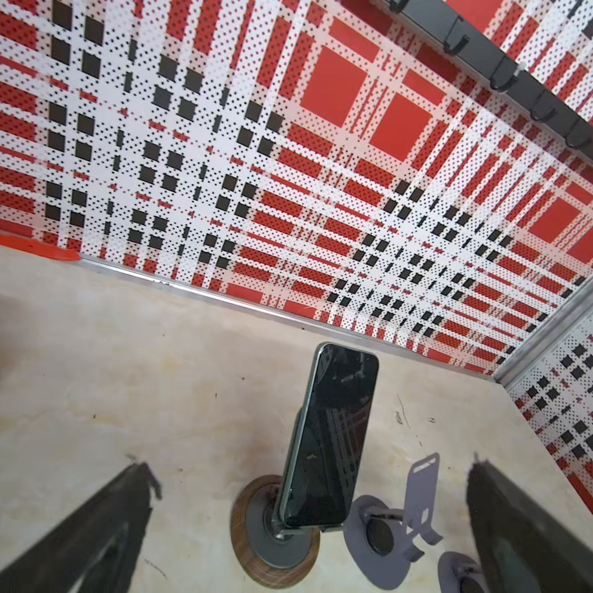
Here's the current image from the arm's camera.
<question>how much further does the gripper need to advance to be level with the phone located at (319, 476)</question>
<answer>12.7 cm</answer>
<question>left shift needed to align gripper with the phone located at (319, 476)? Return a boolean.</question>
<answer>false</answer>
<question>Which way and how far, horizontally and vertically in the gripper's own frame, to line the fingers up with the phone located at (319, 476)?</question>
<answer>1.2 cm to the right, then 17.3 cm down</answer>
